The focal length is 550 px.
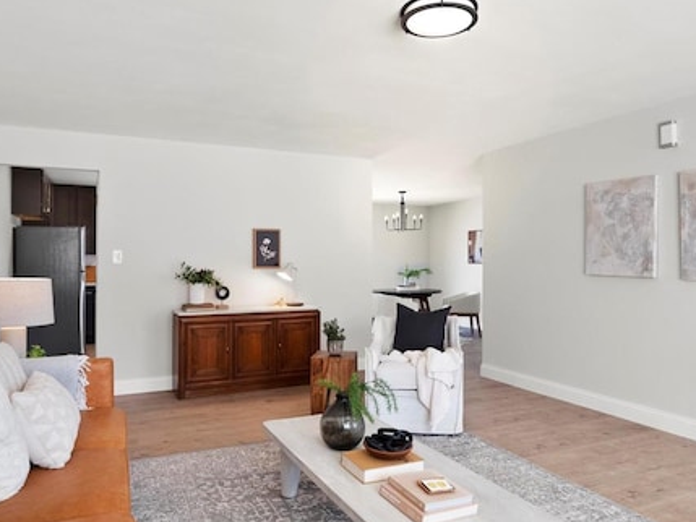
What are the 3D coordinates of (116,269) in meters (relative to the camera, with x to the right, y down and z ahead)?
(-2.11, 0.09, 4.98)

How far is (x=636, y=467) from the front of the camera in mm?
3195

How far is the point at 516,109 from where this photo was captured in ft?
13.4

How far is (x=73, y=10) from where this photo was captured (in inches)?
98.8

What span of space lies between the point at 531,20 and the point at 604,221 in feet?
7.62

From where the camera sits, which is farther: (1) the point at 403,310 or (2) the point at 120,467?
(1) the point at 403,310

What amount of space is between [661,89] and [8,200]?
578 centimetres

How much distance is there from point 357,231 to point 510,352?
2060 millimetres

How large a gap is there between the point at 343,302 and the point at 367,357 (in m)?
2.12

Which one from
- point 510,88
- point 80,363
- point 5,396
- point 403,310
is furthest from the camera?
point 403,310

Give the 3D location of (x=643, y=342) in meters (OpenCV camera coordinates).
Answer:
(2.23, 0.62, 4.09)

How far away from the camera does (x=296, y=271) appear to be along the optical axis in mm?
5737

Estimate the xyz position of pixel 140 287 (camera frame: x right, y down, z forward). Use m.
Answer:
(-1.93, 0.25, 5.07)

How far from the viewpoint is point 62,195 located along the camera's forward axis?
7.45 meters

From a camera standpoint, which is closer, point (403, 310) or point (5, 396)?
point (5, 396)

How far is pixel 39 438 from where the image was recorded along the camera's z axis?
78.6 inches

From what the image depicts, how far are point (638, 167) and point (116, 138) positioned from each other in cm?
440

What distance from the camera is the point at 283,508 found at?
2.62 metres

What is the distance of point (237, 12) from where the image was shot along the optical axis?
2.53 meters

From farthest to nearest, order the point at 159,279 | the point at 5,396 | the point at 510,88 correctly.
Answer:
the point at 159,279
the point at 510,88
the point at 5,396

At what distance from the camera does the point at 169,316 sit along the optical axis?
5192 mm

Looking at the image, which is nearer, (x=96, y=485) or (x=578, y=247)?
(x=96, y=485)

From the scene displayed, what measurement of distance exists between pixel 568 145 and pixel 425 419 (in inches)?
107
